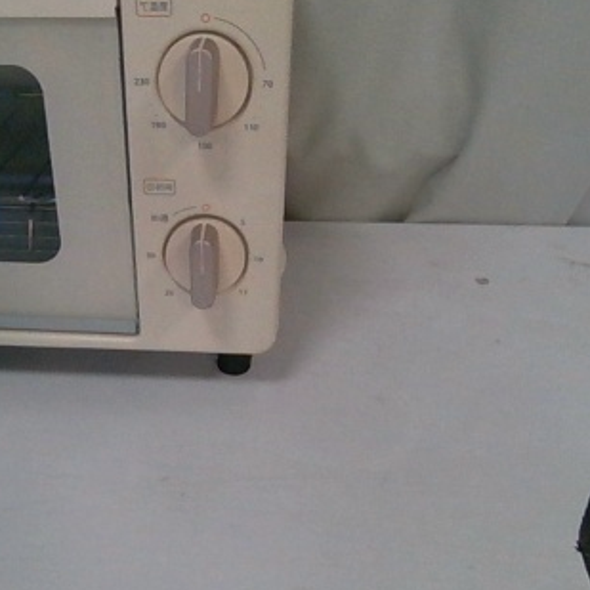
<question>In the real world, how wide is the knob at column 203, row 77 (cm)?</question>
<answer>3.5 cm</answer>
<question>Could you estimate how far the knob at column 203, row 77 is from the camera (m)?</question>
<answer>0.280 m</answer>
